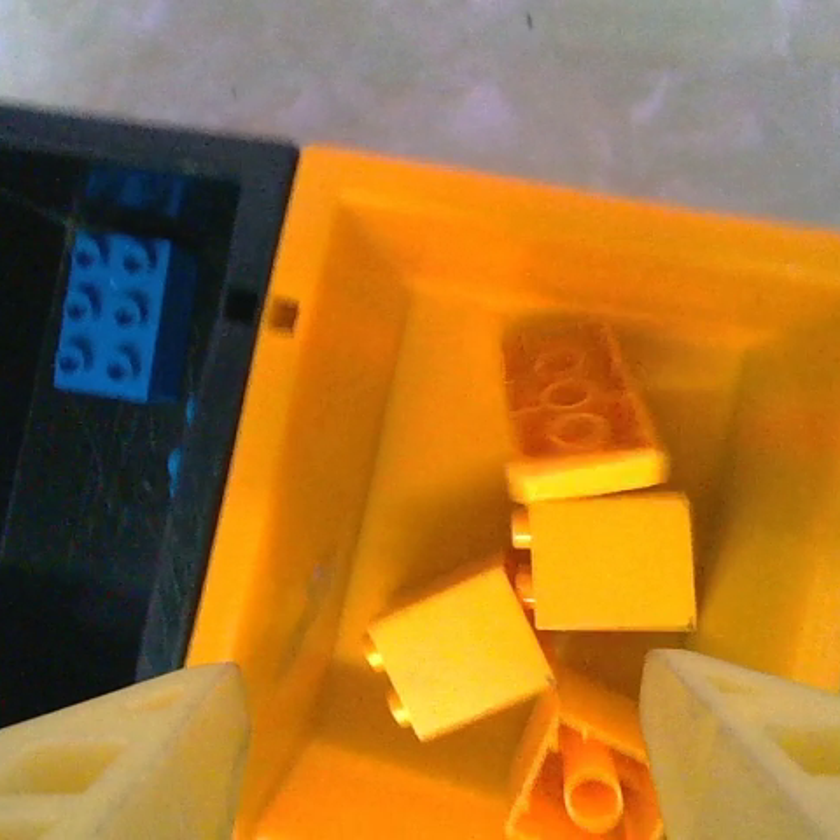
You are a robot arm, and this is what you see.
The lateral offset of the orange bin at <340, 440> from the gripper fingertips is 24 mm to the left.
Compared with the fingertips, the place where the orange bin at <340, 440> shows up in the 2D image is higher.
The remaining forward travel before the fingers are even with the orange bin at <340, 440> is 84 mm.
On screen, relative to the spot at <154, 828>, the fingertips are higher.
